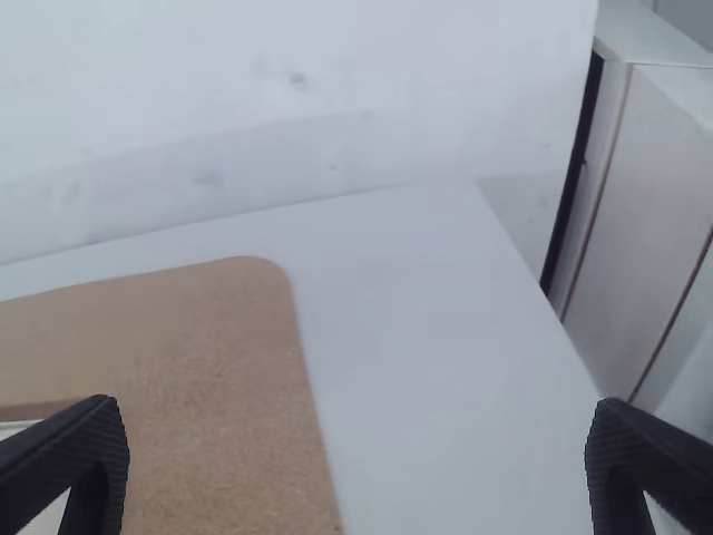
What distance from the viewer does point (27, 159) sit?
0.546 m

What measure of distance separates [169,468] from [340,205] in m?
0.269

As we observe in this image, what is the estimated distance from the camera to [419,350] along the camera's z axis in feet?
1.332

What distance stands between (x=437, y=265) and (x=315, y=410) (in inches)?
6.03

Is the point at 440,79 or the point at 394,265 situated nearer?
the point at 394,265

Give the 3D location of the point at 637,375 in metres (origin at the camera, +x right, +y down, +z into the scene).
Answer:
(0.427, 0.147, 0.864)

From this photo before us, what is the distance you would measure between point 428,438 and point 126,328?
9.04 inches

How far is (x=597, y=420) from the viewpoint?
9.5cm

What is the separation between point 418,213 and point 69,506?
1.454ft

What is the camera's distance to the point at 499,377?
1.274 feet

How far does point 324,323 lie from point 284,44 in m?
0.309

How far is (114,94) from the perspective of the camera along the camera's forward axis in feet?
1.774

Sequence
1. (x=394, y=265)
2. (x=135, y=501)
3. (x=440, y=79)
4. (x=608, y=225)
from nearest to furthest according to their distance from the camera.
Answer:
(x=135, y=501) → (x=394, y=265) → (x=440, y=79) → (x=608, y=225)

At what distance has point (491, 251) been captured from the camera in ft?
1.551

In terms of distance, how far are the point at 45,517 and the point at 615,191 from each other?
2.778 feet

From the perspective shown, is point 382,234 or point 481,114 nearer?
point 382,234

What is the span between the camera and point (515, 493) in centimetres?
32.9

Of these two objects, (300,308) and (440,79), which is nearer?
(300,308)

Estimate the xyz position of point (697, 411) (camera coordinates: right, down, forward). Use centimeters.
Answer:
(51.9, 20.4, 80.2)

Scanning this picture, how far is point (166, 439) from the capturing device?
0.355m

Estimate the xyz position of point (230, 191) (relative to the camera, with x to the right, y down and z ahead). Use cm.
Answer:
(-15.2, -10.2, 67.8)

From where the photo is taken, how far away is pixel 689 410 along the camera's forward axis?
2.641 feet

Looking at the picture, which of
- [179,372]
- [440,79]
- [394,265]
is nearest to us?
[179,372]
